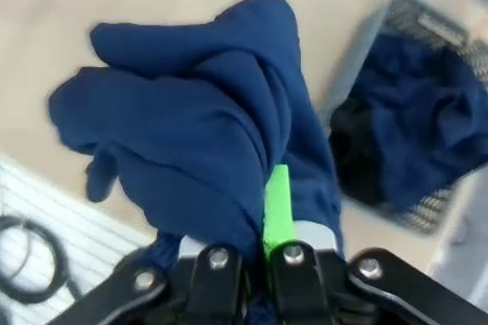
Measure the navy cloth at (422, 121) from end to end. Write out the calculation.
Real size ≈ 24.3 cm
Edges: (375, 204), (460, 55)
Size in pixels = sqrt((460 - 375)^2 + (204 - 55)^2) = 172 px
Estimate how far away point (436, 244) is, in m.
0.753
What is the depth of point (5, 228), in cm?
75.5
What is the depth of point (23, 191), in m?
0.775
